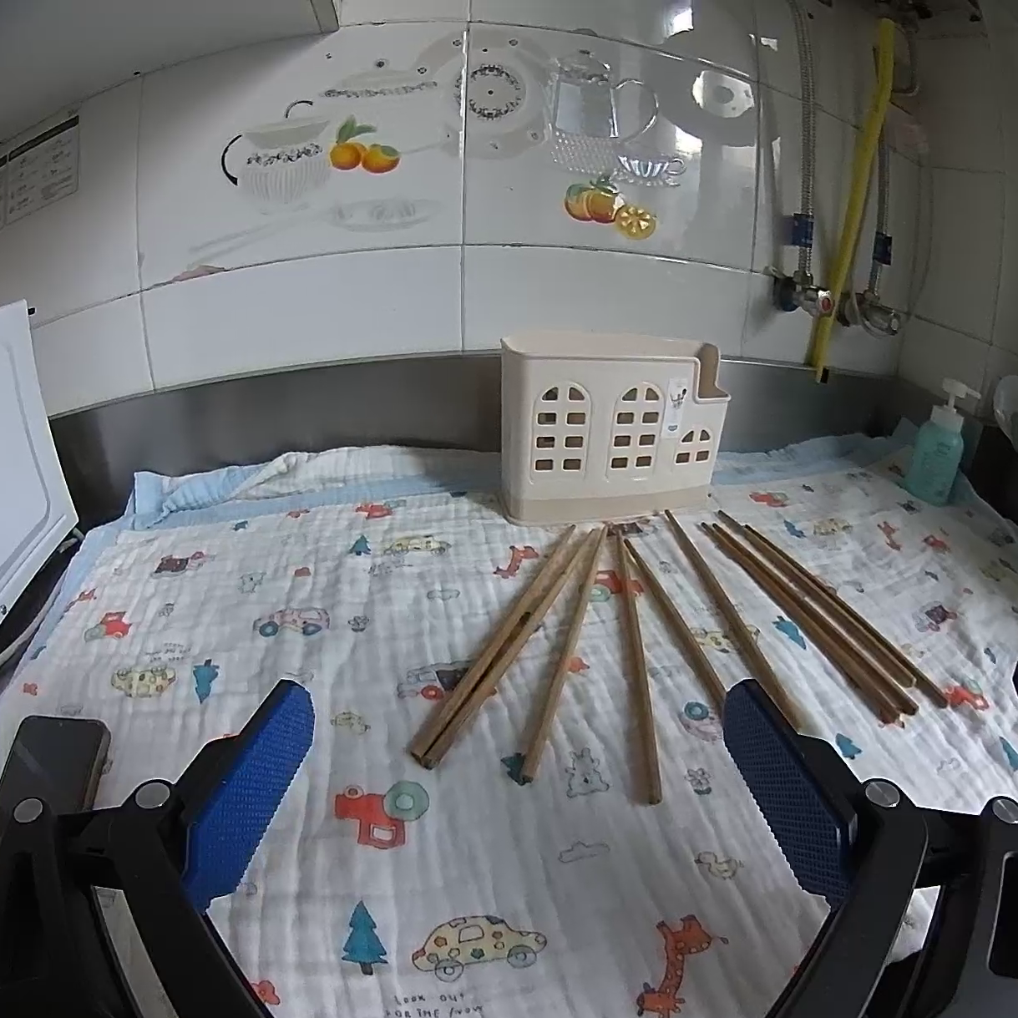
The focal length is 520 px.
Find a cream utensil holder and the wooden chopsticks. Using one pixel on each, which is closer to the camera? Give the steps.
Cream utensil holder: at (609, 439), depth: about 39.1 cm
Wooden chopsticks: at (635, 659), depth: about 28.9 cm
Comparison: 28.9 < 39.1
Answer: wooden chopsticks
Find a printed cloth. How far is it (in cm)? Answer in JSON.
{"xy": [312, 634], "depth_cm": 30.0}
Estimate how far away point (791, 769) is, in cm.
7.7
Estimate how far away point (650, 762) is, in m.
0.229
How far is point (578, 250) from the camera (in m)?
0.452
